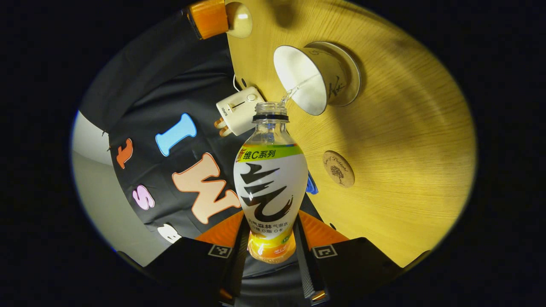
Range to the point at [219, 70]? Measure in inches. Around 27.3 in.
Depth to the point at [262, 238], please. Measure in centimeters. The point at [262, 238] sits about 10.2 cm away.
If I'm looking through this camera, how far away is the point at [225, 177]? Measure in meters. 0.669 m.
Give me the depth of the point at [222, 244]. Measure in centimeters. It's 6.9 cm away.
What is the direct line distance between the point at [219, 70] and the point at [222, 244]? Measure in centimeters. Just about 99.0 cm.
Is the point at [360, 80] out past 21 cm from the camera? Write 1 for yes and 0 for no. 0
